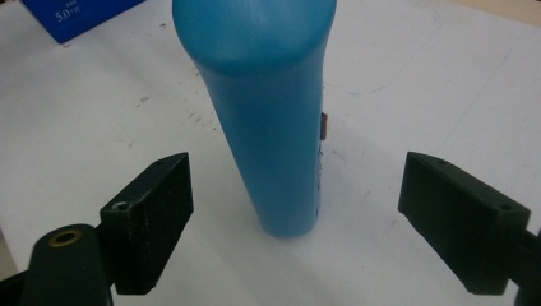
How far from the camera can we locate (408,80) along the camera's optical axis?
27.0 centimetres

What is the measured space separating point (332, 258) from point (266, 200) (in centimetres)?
7.7

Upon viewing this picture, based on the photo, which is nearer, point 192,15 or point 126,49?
point 192,15

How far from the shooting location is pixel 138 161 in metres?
0.25

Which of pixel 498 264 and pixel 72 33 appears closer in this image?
pixel 498 264

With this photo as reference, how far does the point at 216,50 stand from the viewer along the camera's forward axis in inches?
2.97

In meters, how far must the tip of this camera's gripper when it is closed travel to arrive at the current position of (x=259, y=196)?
0.04

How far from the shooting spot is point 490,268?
2.68 inches

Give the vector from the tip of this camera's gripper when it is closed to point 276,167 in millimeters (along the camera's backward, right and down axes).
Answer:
(-4, -6, 0)

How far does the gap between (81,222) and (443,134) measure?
309mm

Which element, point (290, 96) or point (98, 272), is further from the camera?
point (290, 96)

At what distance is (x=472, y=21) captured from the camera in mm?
310

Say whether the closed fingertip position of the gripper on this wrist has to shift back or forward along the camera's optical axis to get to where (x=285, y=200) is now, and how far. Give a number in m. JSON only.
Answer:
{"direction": "forward", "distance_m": 0.030}

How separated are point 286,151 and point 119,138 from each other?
8.89 inches

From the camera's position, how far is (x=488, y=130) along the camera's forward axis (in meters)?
0.23

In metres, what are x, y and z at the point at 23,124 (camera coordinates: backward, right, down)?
(-0.301, -0.270, -0.031)

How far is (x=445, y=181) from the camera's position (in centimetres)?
7.9

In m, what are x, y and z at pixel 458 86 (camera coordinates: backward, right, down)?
(-0.260, 0.178, -0.063)

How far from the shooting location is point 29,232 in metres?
0.23

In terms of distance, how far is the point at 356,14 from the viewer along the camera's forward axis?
34.3 centimetres

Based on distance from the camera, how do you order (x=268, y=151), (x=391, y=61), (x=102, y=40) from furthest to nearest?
(x=102, y=40) > (x=391, y=61) > (x=268, y=151)

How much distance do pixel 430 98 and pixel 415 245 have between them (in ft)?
0.46

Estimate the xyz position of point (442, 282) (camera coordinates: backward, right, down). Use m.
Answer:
(-0.172, 0.108, 0.081)

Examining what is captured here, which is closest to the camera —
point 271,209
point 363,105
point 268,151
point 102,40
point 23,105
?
point 268,151

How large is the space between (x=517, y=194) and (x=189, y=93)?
0.30 m

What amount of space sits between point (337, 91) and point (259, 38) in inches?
8.44

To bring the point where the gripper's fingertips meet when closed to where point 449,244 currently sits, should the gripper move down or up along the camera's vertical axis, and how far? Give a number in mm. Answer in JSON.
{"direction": "down", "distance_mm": 19}
